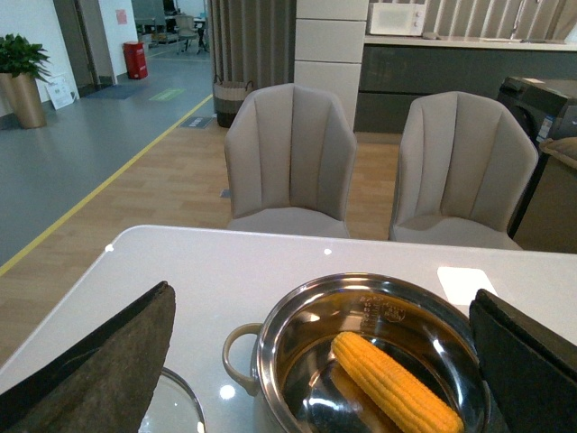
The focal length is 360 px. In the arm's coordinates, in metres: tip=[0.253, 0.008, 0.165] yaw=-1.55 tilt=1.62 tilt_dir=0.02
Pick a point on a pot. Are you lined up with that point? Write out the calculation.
Pot: at (269, 354)
Going straight down, the gripper lands: below the picture
Error right in the picture ≈ -0.021 m
Error up in the picture ≈ 0.180 m
Picture right, in the arm's axes = (cos(yaw), sin(yaw)) = (cos(-1.55), sin(-1.55)) = (0.021, -1.000)
Picture up, in the arm's axes = (-sin(yaw), cos(yaw)) = (1.000, 0.021)
Move = error right · picture right + error up · picture up = -0.021 · (0.021, -1.000) + 0.180 · (1.000, 0.021) = (0.180, 0.025) m
Goal = tip + move = (0.253, 0.008) + (0.180, 0.025) = (0.433, 0.033) m
Length of the move = √(0.180² + 0.025²) = 0.182 m
Lined up (within 0.02 m)? 0.182 ≥ 0.02, so no
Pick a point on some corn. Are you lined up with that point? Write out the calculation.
Corn: at (392, 383)
Going straight down, the gripper lands: below the picture
Error right in the picture ≈ 0.111 m
Error up in the picture ≈ 0.182 m
Picture right, in the arm's axes = (cos(yaw), sin(yaw)) = (cos(-1.55), sin(-1.55)) = (0.021, -1.000)
Picture up, in the arm's axes = (-sin(yaw), cos(yaw)) = (1.000, 0.021)
Move = error right · picture right + error up · picture up = 0.111 · (0.021, -1.000) + 0.182 · (1.000, 0.021) = (0.184, -0.107) m
Goal = tip + move = (0.253, 0.008) + (0.184, -0.107) = (0.437, -0.099) m
Length of the move = √(0.184² + (-0.107)²) = 0.213 m
Lined up (within 0.02 m)? 0.213 ≥ 0.02, so no
